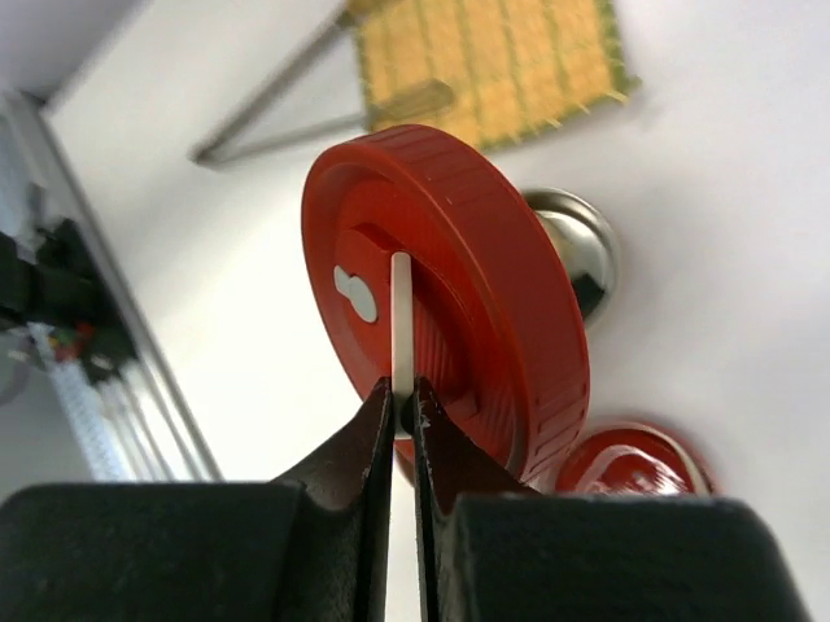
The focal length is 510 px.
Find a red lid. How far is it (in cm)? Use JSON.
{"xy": [499, 333], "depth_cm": 11.2}
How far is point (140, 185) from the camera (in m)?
0.549
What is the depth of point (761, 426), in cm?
33.7
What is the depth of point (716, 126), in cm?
36.0
